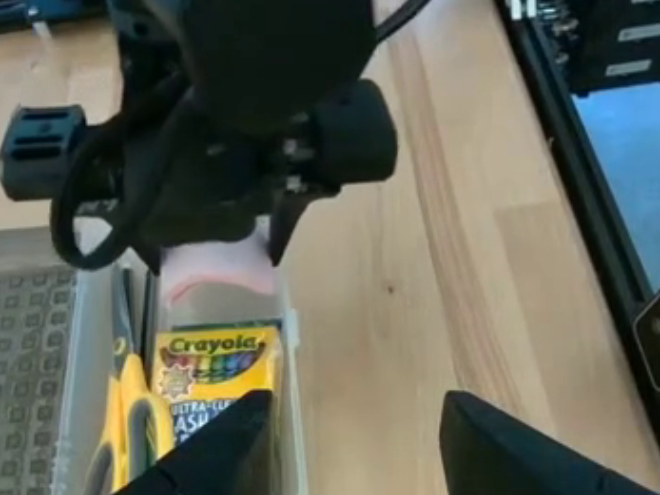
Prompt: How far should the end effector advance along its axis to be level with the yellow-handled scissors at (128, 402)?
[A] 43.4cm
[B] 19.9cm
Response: B

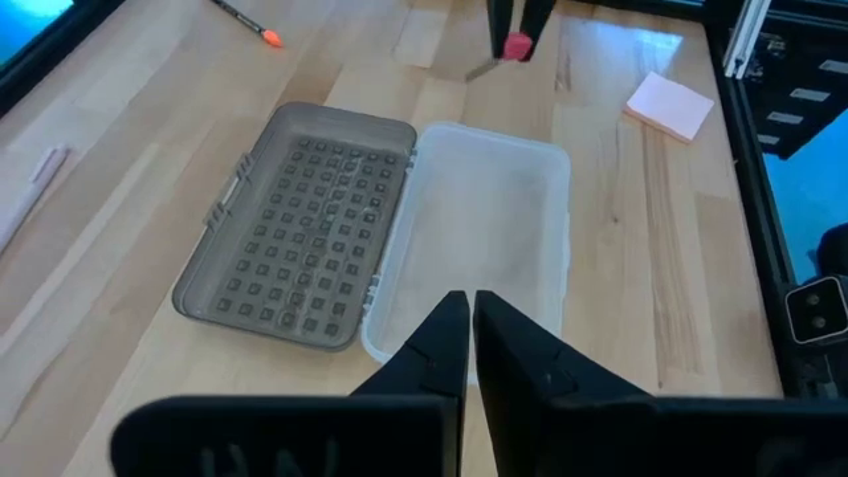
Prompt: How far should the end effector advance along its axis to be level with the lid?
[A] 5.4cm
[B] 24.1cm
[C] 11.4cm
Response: B

